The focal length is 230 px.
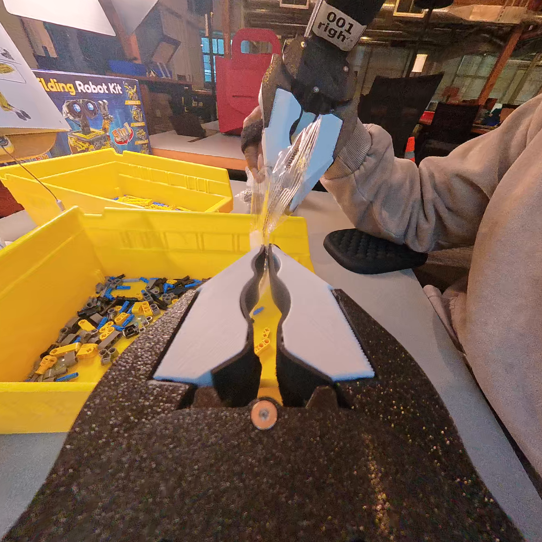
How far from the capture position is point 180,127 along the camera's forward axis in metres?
0.920

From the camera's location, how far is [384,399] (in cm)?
5.9

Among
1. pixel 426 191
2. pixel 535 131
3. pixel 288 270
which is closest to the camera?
pixel 288 270

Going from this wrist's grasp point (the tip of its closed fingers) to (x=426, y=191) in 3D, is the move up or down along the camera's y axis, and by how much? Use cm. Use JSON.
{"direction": "up", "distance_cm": 10.4}

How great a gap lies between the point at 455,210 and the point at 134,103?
75.2 centimetres

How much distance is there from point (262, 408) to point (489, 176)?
0.392 meters

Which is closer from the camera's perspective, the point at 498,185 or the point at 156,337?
the point at 156,337

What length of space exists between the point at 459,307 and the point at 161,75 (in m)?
3.782

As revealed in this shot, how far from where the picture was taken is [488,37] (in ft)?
15.261

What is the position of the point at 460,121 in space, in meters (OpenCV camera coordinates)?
(2.201, -1.738, 2.644)

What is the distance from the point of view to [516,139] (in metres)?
0.268

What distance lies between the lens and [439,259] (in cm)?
53.1

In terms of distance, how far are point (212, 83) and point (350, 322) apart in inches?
222.14

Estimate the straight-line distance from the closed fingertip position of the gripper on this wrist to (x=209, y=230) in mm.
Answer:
164

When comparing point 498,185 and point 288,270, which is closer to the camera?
point 288,270

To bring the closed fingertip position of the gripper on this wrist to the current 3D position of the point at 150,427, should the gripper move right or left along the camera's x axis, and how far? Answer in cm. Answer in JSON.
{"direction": "left", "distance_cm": 2.7}

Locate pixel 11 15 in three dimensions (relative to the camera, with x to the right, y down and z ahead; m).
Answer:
(-0.467, -0.461, 0.410)

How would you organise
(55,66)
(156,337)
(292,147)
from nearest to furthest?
(156,337) < (292,147) < (55,66)

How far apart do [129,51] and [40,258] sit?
2.030 ft

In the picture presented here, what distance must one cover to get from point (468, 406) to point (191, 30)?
232.31 inches

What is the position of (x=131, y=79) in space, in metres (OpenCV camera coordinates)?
(-0.345, -0.475, 0.563)

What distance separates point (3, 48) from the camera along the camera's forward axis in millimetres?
240

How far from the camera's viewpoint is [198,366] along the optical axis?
0.067 m

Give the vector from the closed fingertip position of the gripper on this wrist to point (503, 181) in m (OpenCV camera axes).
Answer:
(0.264, -0.087, 0.106)

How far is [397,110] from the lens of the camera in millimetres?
1006

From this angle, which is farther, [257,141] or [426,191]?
[426,191]

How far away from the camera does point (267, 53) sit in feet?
2.699
